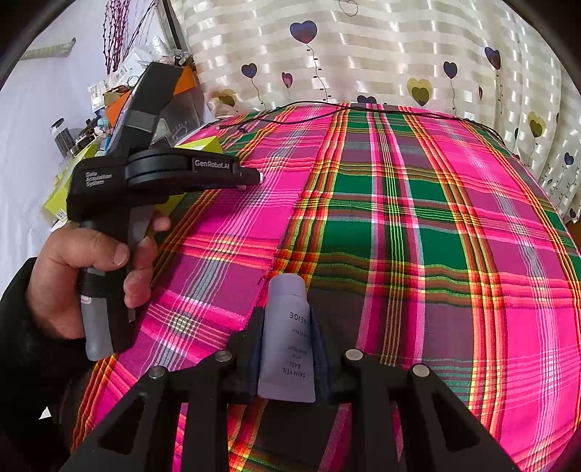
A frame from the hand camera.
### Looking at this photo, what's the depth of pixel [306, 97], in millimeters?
470 millimeters from the camera.

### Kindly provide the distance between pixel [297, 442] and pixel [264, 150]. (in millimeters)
I get 331 millimeters.

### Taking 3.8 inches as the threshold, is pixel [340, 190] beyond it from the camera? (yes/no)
Yes

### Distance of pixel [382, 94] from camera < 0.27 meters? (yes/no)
No

